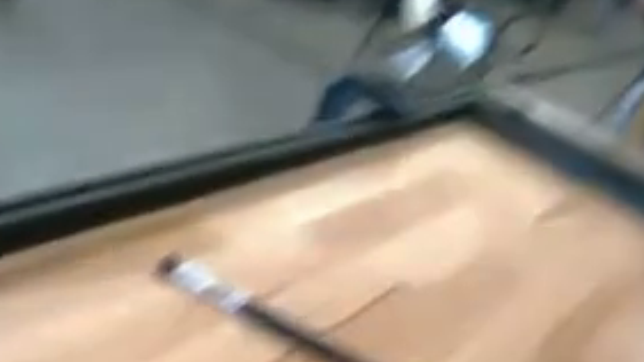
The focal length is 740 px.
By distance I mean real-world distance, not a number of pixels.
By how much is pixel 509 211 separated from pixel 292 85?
2.308 meters

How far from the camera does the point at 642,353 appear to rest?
39.0cm

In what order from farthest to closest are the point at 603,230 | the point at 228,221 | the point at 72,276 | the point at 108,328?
the point at 603,230 > the point at 228,221 > the point at 72,276 > the point at 108,328

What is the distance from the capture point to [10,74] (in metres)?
2.332

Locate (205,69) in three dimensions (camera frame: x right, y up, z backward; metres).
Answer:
(-0.401, 0.379, -2.696)

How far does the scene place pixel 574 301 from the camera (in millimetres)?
420

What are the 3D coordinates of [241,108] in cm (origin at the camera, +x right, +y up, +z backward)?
(-25.7, 22.9, -250.7)

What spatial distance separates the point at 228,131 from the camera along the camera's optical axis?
234.2cm

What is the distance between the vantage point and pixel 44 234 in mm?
363

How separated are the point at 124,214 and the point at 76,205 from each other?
1.08 inches

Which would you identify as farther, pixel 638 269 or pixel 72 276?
pixel 638 269

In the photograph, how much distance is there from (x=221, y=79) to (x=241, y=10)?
0.748 metres

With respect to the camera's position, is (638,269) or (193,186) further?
(638,269)

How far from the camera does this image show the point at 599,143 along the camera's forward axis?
2.174 feet

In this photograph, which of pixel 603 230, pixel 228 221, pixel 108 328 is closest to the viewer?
pixel 108 328

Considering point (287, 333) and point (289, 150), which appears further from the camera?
point (289, 150)

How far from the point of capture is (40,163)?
194.8cm

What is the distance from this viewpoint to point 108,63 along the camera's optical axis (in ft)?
8.399

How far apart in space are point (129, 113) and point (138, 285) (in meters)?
2.022

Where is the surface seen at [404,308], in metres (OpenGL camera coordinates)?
(0.043, -0.065, -0.375)

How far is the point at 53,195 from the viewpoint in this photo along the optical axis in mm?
378

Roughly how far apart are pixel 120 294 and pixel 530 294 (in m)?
0.226

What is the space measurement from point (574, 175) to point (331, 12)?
308.9 cm
